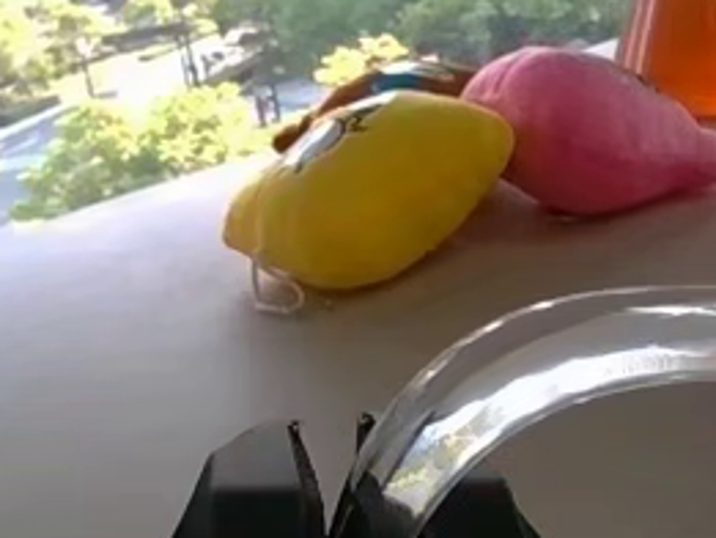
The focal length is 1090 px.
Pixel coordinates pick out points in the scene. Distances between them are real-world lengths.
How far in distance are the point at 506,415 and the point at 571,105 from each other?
330 millimetres

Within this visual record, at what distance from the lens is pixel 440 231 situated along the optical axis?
0.390m

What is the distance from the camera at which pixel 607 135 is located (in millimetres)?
397

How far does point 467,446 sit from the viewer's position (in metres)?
0.085

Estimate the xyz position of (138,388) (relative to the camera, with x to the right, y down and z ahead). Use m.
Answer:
(-0.072, 0.039, 0.346)

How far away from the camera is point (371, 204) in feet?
1.229

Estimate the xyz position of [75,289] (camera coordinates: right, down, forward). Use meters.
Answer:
(-0.120, 0.009, 0.453)

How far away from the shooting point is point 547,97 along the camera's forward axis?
1.340 feet

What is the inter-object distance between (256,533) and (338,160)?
0.313 m

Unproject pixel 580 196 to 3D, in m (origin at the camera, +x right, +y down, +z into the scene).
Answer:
(0.080, -0.025, 0.408)

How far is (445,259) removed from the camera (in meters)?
0.413

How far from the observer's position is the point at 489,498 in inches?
3.12

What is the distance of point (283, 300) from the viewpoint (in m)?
0.394

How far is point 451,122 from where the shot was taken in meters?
0.391
